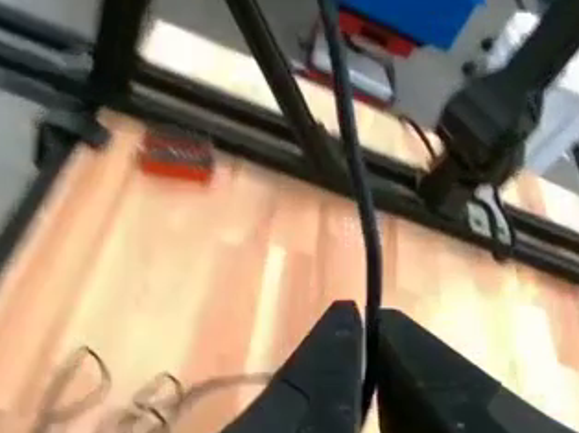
The camera sees the red bit holder at a depth of 0.544 m.
To grasp the red bit holder, the gripper must open about 0.064 m.
